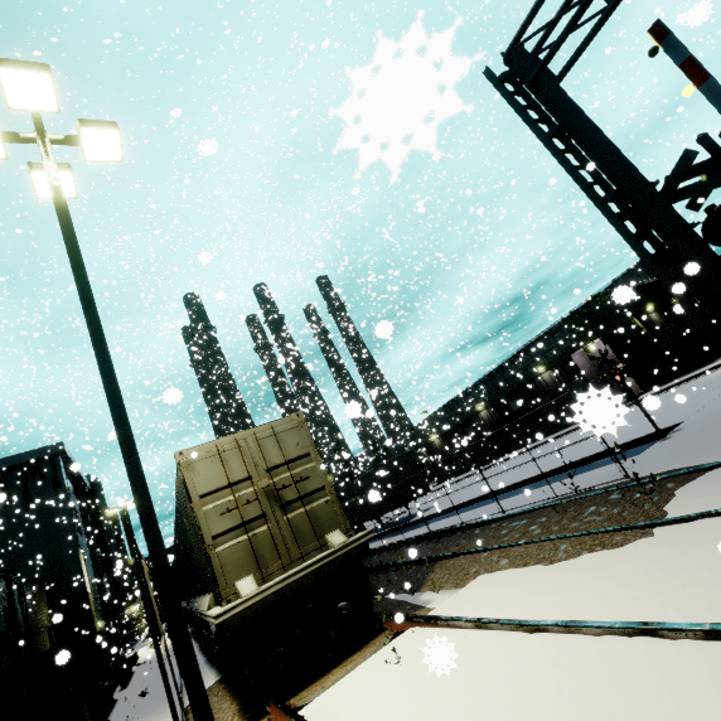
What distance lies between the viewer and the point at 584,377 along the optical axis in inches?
1328

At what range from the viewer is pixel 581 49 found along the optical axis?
8227mm

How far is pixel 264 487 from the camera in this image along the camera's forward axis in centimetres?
736

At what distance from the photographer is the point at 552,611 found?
4.41 meters

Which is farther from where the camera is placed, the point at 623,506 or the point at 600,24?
the point at 600,24

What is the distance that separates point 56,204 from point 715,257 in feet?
35.8

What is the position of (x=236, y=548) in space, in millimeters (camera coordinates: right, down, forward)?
(-2111, 3206, 6785)

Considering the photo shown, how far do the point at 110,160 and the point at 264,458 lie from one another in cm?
649

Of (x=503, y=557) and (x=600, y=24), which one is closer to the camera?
(x=503, y=557)

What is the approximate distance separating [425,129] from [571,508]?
9.31m

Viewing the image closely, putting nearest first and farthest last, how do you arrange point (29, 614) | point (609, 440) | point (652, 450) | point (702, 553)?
point (702, 553), point (652, 450), point (609, 440), point (29, 614)

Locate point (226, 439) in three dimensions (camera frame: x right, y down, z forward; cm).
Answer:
(-256, 151, 761)

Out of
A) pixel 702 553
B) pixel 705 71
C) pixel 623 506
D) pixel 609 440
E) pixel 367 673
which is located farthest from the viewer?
pixel 609 440

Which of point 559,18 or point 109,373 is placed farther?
point 559,18

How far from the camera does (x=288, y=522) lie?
24.0ft

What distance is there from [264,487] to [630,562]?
5.56m

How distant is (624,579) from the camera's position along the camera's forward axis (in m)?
4.35

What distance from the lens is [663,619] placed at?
335 centimetres

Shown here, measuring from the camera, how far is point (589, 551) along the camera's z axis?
5.56 metres

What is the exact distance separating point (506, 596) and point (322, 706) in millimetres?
2704

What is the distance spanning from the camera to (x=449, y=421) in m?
48.5

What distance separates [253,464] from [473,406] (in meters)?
40.0

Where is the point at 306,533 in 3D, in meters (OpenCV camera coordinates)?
(-0.99, 3.18, 7.33)
